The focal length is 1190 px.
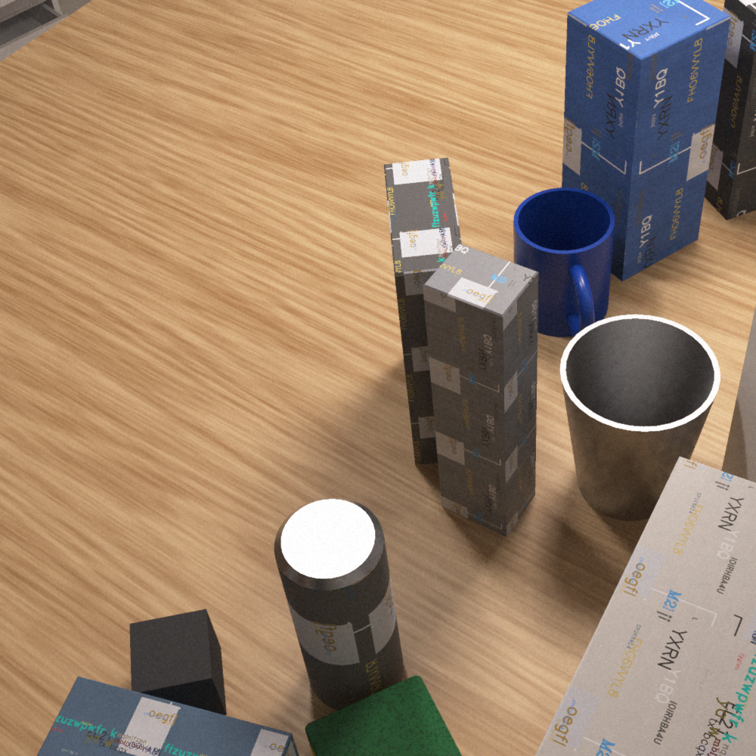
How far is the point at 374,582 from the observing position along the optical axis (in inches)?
22.19

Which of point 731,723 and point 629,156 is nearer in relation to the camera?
point 731,723

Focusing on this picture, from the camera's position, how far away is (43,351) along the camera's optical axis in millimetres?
856

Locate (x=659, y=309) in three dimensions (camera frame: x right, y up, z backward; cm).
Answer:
(19.7, 4.8, -82.9)

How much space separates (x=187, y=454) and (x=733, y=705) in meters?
0.509

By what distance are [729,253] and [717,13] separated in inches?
7.43

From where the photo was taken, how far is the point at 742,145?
2.730 feet

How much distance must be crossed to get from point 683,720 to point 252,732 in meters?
0.298

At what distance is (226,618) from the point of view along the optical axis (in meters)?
0.695

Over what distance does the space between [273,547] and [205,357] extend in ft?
0.570

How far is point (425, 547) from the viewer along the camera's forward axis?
2.346 feet

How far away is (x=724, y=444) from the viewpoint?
2.448ft

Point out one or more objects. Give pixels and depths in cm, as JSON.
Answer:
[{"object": "can", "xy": [340, 599], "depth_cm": 55.6}, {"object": "block", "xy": [178, 661], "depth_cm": 63.1}]

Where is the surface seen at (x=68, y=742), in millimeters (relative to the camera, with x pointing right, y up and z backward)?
(-151, -178, -577)

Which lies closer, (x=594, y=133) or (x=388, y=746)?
(x=388, y=746)

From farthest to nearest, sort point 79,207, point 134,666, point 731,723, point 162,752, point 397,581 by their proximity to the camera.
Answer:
point 79,207 > point 397,581 > point 134,666 > point 162,752 > point 731,723

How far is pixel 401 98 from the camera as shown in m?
1.023

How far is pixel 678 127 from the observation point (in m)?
0.774
